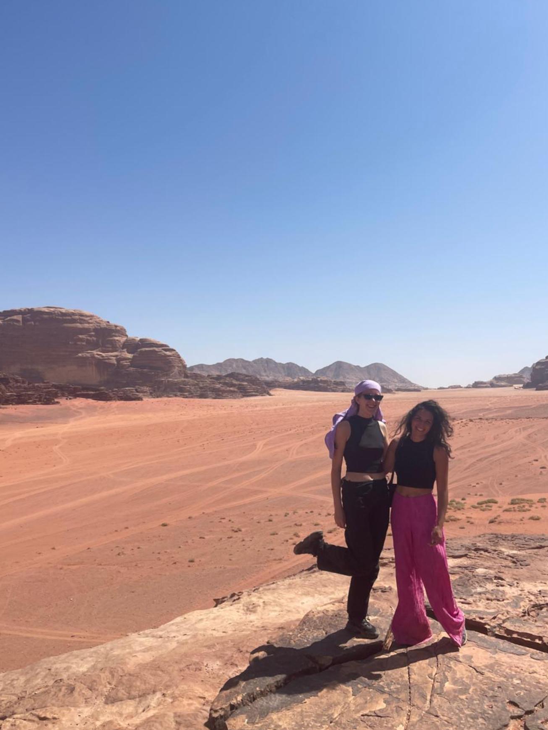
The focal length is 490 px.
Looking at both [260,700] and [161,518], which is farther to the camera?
[161,518]

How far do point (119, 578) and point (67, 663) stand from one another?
4042mm

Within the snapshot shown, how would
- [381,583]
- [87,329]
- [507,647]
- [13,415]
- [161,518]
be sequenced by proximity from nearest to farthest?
[507,647]
[381,583]
[161,518]
[13,415]
[87,329]

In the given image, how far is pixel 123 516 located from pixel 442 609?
1014 cm

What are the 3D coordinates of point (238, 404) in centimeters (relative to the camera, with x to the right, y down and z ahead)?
(-402, 457, 5540)

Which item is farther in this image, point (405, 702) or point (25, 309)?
point (25, 309)

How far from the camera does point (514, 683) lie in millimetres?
3063

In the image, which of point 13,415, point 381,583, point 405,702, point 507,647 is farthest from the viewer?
point 13,415

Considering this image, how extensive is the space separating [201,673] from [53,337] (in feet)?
244

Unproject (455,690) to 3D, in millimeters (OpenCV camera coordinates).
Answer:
(1122, 2021, 3012)

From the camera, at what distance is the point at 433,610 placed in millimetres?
3768

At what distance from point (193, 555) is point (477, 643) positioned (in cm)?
655

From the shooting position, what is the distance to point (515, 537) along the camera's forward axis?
305 inches

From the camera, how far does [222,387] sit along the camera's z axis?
222 ft

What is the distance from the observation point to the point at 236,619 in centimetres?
514

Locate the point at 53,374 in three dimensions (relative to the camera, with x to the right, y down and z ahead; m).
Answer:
(-30.83, 1.35, 69.45)

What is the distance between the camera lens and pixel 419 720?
8.98ft

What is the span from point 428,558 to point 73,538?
9071mm

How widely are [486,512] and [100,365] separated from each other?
213 feet

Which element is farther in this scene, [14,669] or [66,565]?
[66,565]

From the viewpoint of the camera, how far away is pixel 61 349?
7021 cm

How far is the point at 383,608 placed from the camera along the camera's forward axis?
4.39m

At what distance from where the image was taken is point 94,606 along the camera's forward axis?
7.34 m
